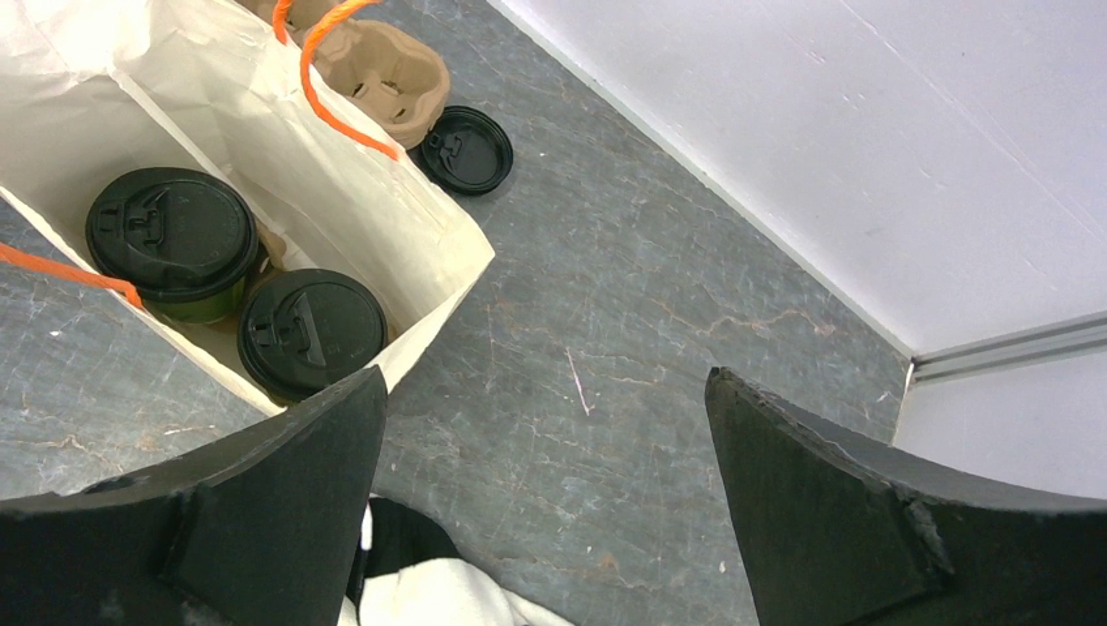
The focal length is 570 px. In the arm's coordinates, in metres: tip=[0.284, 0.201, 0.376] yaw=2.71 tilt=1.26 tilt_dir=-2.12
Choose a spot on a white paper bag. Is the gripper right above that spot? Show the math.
White paper bag: pixel (393, 215)
Going straight down, the gripper lands at: (396, 476)
Gap right in the picture ≈ -0.035 m
Gap up in the picture ≈ 0.129 m
Picture right, in the arm's axes = (cos(yaw), sin(yaw)) = (cos(2.71), sin(2.71)) = (-0.908, 0.418)
Picture up, in the arm's axes = (-sin(yaw), cos(yaw)) = (-0.418, -0.908)
Move = gap right × picture right + gap up × picture up = -0.035 × (-0.908, 0.418) + 0.129 × (-0.418, -0.908) = (-0.022, -0.132) m
Goal = tip + move = (0.284, 0.201) + (-0.022, -0.132) = (0.262, 0.069) m
Length of the move = √((-0.022)² + (-0.132)²) = 0.134 m
Lined up (within 0.02 m)? 0.134 ≥ 0.02, so no
